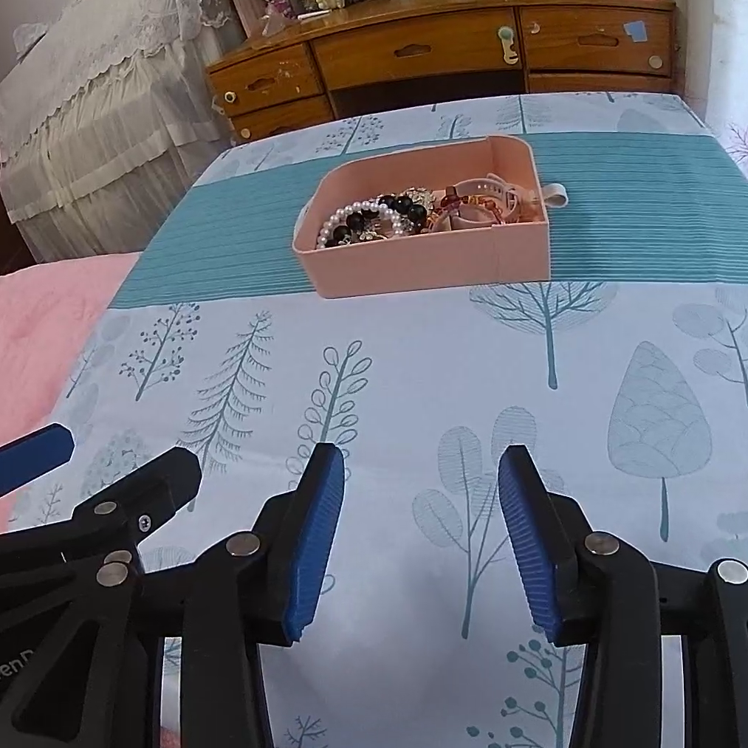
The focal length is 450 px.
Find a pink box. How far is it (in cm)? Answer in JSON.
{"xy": [504, 252], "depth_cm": 27.9}
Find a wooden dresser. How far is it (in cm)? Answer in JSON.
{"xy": [517, 42], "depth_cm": 91.9}
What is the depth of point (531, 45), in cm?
87.3
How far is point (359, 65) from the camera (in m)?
1.099
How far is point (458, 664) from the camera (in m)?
0.176
